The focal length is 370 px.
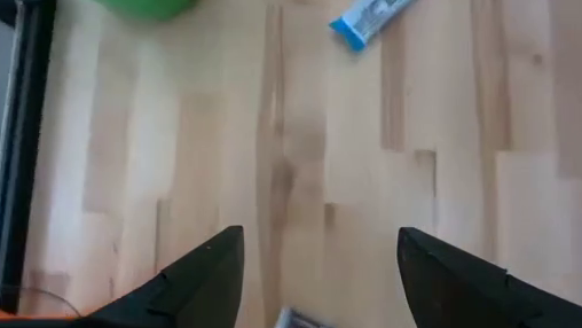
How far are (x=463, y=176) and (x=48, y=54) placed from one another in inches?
15.75

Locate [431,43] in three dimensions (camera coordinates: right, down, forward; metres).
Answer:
(0.117, -0.101, 0.313)

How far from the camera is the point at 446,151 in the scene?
0.973 ft

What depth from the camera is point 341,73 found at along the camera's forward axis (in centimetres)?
32.0

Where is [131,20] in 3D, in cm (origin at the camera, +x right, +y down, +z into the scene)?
(-15.4, -13.8, 36.0)

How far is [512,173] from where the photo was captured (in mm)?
286

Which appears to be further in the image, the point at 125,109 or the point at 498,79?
the point at 125,109

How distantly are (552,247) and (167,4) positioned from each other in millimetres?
368

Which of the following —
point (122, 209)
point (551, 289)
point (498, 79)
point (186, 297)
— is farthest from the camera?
point (122, 209)

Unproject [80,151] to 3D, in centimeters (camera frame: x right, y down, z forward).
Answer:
(-19.7, -1.1, 34.5)

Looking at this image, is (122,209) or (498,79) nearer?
(498,79)

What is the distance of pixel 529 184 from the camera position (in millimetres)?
283

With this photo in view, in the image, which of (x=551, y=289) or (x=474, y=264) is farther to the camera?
(x=551, y=289)

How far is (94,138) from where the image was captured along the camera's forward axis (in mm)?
345

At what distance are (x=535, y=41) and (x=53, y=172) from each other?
43.6cm

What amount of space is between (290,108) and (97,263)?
0.219 meters

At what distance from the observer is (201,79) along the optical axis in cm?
33.9

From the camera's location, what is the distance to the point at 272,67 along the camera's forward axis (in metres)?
0.331

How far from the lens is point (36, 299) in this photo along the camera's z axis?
1.077 ft

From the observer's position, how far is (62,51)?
0.366 meters

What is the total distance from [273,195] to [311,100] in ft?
0.287

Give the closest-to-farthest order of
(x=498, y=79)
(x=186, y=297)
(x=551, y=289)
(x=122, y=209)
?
1. (x=186, y=297)
2. (x=551, y=289)
3. (x=498, y=79)
4. (x=122, y=209)

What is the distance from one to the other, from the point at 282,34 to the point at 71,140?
22.1cm
